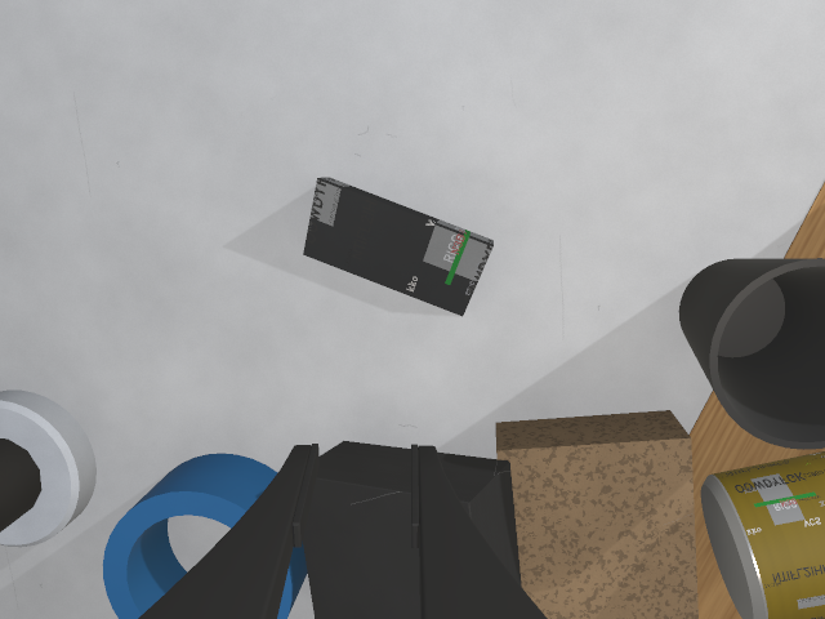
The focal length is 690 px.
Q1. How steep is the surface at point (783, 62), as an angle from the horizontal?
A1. about 0°

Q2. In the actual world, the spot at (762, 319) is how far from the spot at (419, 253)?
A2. about 17.4 cm

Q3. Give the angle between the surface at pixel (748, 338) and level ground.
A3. about 0°

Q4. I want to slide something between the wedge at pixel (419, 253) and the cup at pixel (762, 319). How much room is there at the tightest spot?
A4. about 9.6 cm

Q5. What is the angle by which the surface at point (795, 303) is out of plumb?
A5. about 8°

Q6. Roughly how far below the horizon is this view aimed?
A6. about 77°

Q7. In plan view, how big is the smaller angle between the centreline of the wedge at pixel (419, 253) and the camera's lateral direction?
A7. about 20°

